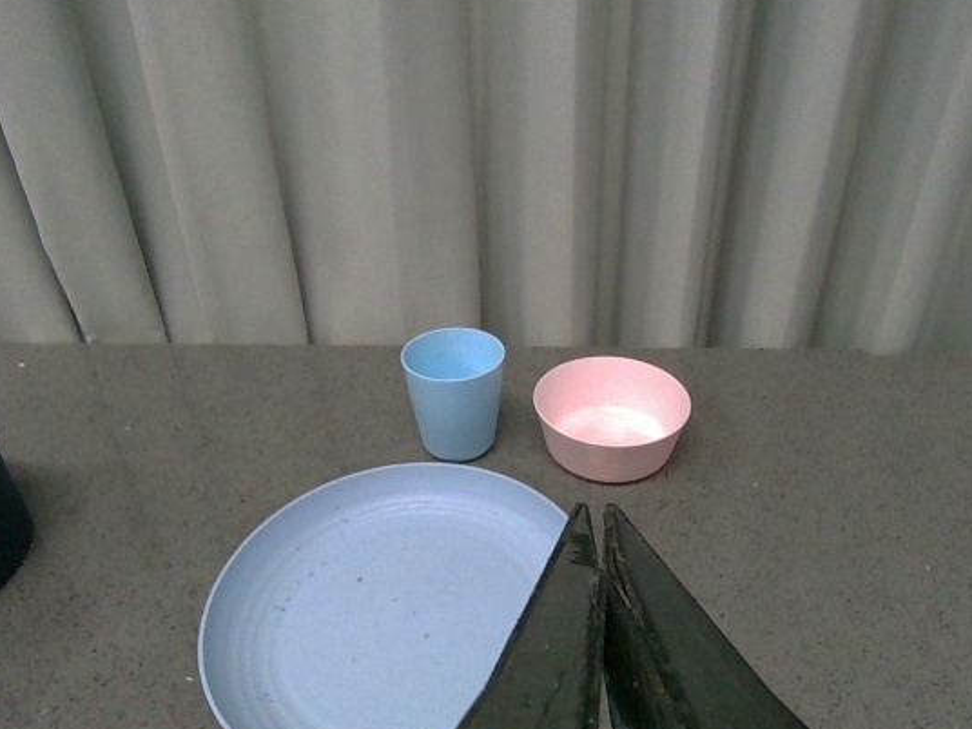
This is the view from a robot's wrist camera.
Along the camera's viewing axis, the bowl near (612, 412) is 60.2 cm out.
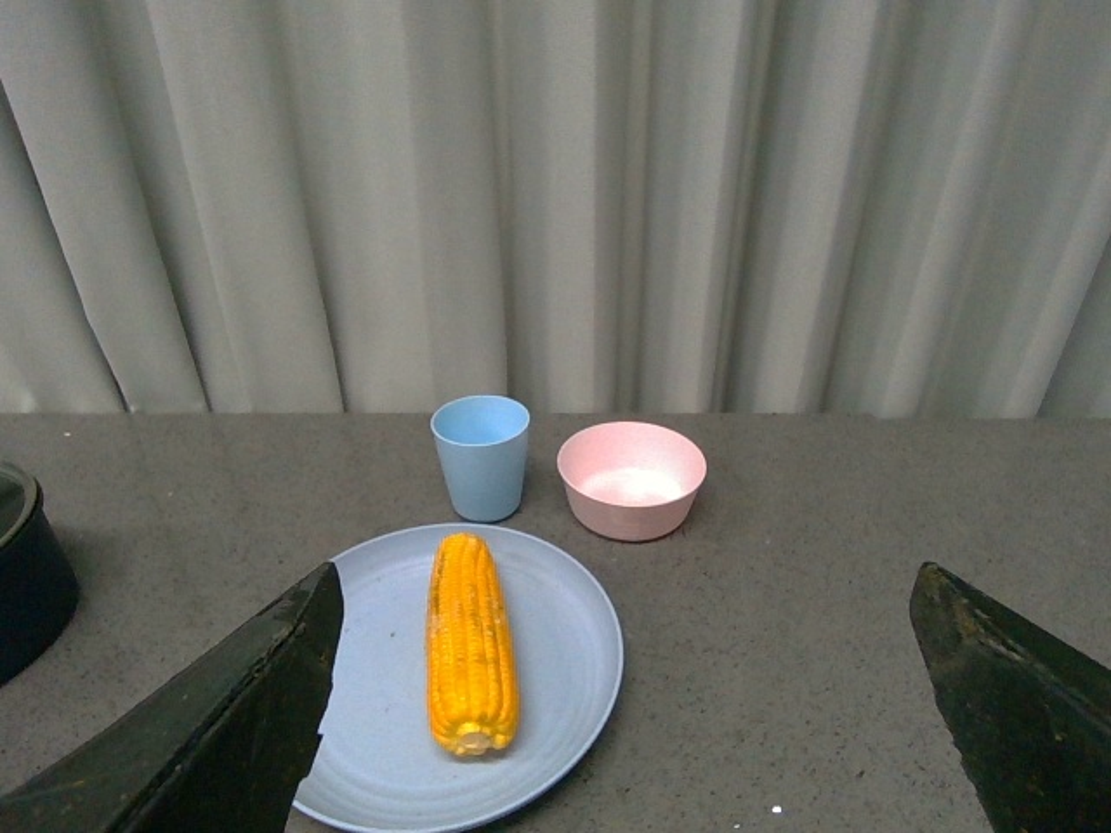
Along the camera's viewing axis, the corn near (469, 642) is 38.9 cm out.
